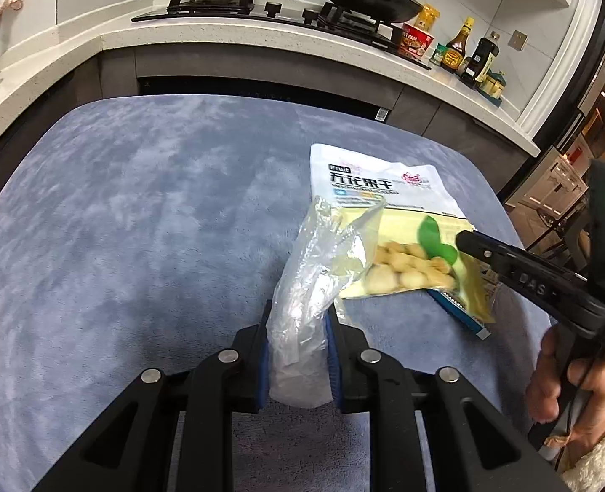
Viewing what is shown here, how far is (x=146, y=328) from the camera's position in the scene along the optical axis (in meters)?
0.126

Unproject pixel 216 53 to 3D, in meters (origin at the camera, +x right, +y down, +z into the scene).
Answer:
(-0.168, -0.373, 0.382)

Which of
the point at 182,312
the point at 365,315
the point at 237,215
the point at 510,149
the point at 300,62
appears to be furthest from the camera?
the point at 510,149

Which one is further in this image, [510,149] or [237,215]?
[510,149]

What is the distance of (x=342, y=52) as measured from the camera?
39.6cm

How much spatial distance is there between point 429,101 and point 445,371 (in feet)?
2.112

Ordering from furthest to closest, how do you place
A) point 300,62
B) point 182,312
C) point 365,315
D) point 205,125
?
point 300,62
point 205,125
point 365,315
point 182,312

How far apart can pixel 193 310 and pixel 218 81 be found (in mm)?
494

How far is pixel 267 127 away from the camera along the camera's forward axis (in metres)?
0.257

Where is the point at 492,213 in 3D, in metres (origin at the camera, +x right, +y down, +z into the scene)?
(0.264, -0.042, 0.287)

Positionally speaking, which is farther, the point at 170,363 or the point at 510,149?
the point at 510,149

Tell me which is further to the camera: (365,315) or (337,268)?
(365,315)

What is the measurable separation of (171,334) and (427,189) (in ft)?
0.893

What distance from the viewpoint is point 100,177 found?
0.175 m

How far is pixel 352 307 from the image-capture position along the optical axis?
0.539ft

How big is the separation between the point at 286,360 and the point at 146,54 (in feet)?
1.913

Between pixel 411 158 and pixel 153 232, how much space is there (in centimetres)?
29.4

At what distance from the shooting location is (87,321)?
11.5 centimetres

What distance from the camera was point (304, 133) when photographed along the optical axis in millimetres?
266

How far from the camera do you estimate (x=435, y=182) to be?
0.274 metres

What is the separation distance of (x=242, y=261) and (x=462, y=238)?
0.566 ft

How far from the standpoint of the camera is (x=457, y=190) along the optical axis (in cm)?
28.6

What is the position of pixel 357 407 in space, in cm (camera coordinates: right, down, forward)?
(1.6, 4.6, 6.2)
